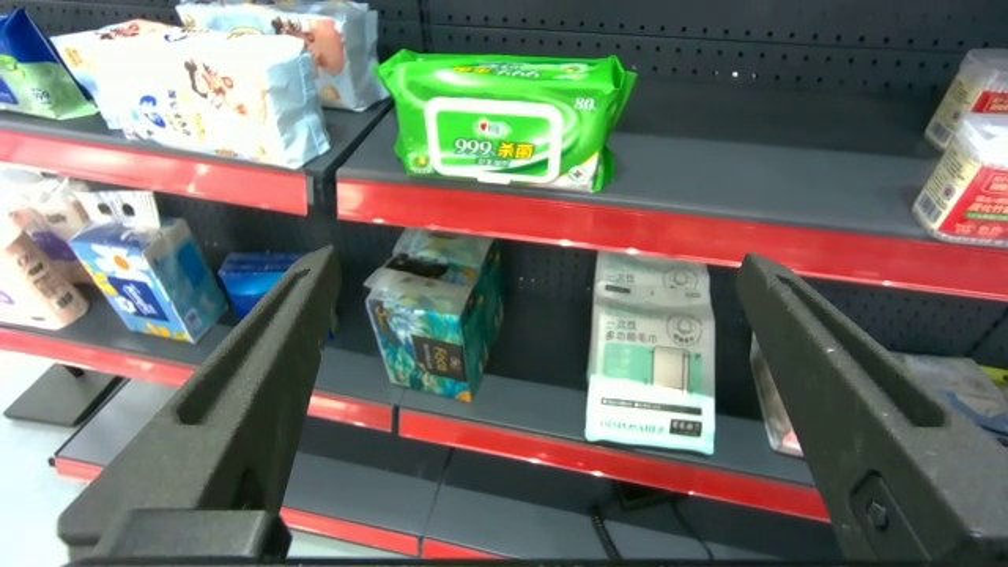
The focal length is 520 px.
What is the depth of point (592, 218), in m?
0.454
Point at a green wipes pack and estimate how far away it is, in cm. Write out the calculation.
Pixel: (509, 117)
Endpoints: (399, 117), (615, 124)
Apparent size = √((615 - 399)² + (124 - 117)²) = 216 px
Physical size ≈ 17.8 cm
Depth = focal length × physical size / apparent size = 520 × 17.8 / 216 = 42.9 cm
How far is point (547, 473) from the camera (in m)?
1.017
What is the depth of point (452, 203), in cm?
47.1
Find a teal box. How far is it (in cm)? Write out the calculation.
Pixel: (145, 262)
Endpoints: (123, 225), (183, 341)
Apparent size = √((183 - 123)² + (341 - 225)²) = 131 px
Physical size ≈ 18.6 cm
Depth = focal length × physical size / apparent size = 520 × 18.6 / 131 = 73.8 cm
